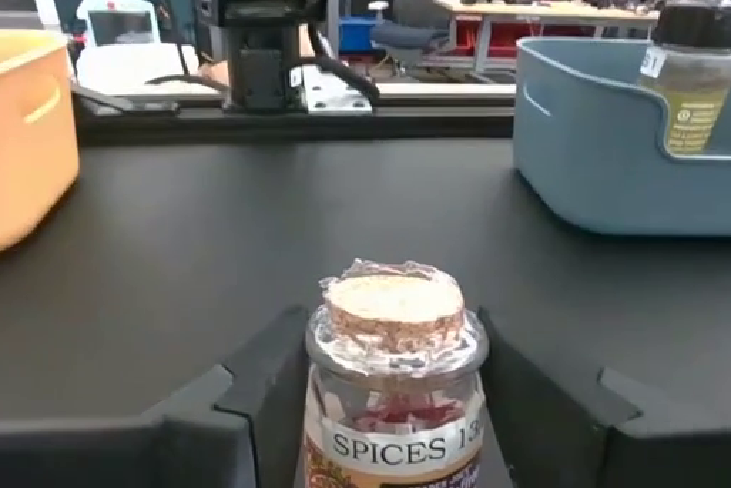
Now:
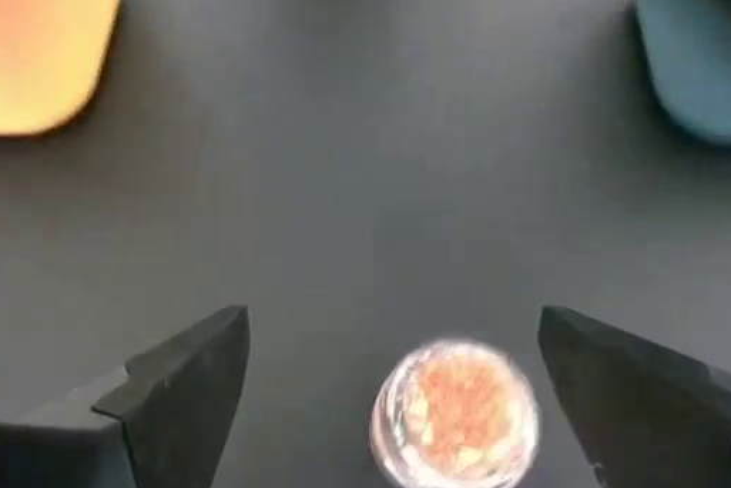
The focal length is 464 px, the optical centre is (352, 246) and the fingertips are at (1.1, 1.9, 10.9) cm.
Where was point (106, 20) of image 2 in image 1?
[58, 189]
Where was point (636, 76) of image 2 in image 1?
[533, 204]
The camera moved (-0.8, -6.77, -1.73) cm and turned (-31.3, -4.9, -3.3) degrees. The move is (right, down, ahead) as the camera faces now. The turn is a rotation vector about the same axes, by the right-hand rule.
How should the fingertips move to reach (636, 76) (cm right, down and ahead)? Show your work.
Same point in image 1: (533, 204)
Lens distortion: small
Without the rotation = (533, 204) rotated by (31.3, 4.9, 3.3) degrees = (643, -90)
Parallax in y = -90 - 76 = -166 px
Pixels from centre = -90 - 246 = -336 px
Depth = (focal length · move down - pixels from centre · move ahead) / parallax = (464 · (-6.77) - (-336) · (-1.73)) / (-166) = (-3141.28 - 581.28) / (-166) = -3722.56 / (-166) = 22.4 cm
Right of the camera ≈ 13.9 cm
Down from the camera ≈ -8.3 cm
From the fingertips = (right, down, depth) - fingertips = (13.9, -8.3, 22.4) - (1.1, 1.9, 10.9) = (12.8, -10.2, 11.5) cm
Between the fingers? no
